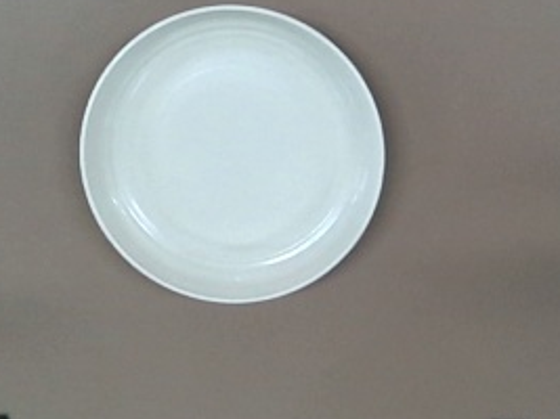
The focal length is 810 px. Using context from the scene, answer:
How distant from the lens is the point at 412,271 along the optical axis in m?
0.57

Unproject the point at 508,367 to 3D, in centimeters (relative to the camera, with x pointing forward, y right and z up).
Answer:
(58.4, 16.4, -11.2)

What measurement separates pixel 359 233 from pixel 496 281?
107mm

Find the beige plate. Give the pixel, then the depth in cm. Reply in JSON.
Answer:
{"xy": [235, 153], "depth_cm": 54.8}

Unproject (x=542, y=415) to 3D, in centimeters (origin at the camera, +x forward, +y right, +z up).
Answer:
(59.2, 19.0, -14.9)

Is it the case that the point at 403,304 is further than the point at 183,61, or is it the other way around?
the point at 403,304

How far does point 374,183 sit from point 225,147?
102 mm

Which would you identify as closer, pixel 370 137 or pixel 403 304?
pixel 370 137

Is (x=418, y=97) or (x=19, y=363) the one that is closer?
(x=418, y=97)

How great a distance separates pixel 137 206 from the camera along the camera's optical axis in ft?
1.83

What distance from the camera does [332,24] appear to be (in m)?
0.53

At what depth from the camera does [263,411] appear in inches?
23.75

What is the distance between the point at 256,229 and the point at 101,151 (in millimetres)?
117

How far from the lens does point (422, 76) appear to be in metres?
0.53

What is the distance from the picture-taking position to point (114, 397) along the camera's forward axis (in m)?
0.61

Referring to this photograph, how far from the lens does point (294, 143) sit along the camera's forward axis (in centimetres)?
54.3

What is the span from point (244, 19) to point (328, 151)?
0.10m

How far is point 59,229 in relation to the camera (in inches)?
22.65
